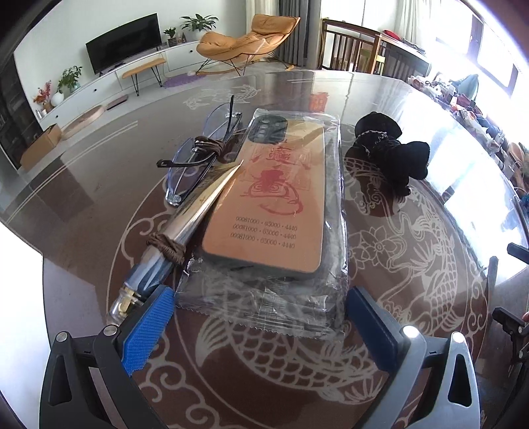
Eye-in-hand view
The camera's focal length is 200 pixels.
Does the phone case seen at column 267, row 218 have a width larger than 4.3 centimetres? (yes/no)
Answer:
Yes.
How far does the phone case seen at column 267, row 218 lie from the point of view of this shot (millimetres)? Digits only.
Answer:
128
